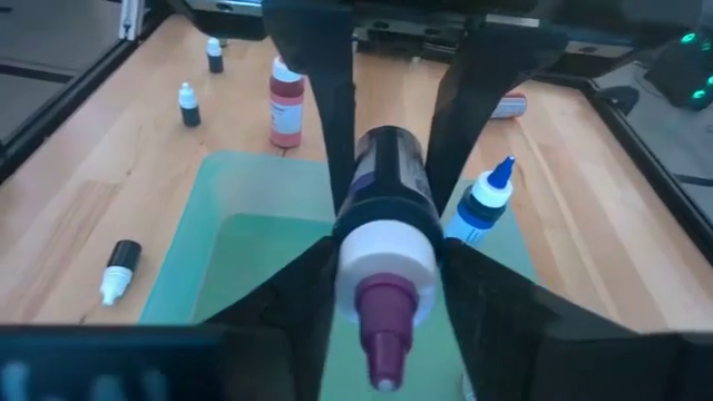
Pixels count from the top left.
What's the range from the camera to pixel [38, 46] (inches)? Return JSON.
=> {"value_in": 69.8}
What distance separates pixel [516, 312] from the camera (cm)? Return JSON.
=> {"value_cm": 6.7}
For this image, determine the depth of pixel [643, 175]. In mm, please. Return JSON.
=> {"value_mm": 496}
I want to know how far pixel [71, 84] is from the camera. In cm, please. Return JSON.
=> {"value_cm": 41.0}
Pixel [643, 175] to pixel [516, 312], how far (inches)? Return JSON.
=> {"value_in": 22.4}
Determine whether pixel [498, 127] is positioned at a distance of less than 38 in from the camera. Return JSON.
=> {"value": true}
